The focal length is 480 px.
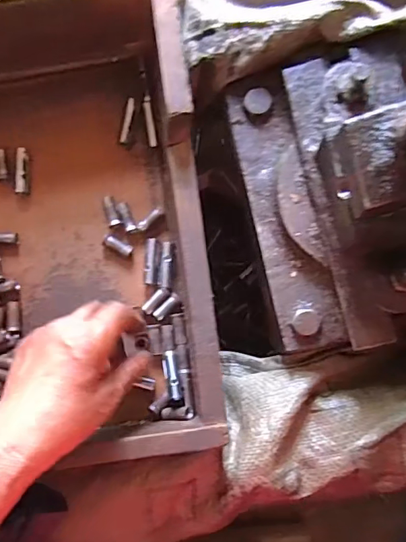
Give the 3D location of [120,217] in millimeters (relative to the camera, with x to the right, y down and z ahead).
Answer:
(-70, -42, 399)

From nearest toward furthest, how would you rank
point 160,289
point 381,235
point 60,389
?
point 60,389 < point 381,235 < point 160,289

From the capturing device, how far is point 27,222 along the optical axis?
39.6 cm

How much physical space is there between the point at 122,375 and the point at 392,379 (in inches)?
8.52

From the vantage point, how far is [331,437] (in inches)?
14.85

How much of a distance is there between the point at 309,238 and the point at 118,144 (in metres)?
0.174

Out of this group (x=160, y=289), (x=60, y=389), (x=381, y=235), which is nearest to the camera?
(x=60, y=389)

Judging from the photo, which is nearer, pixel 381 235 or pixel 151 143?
pixel 381 235

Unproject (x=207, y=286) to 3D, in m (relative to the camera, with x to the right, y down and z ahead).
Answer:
(0.001, 0.013, 0.354)

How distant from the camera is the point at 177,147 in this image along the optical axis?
36.0 centimetres

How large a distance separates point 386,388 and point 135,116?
297 mm

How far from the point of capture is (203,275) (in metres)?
0.354

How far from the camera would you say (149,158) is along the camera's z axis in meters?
0.416

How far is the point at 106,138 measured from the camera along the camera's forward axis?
1.369 ft

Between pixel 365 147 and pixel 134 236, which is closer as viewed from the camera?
pixel 365 147

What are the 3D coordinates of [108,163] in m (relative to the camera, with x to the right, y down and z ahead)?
(-0.082, -0.088, 0.413)

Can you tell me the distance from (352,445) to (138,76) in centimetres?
33.9

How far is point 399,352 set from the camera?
403 millimetres

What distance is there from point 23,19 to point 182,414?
0.379 m

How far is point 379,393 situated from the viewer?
397 mm

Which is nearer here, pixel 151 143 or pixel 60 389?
pixel 60 389

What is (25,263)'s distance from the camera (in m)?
0.394

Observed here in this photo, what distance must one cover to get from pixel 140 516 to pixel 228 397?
0.125 meters
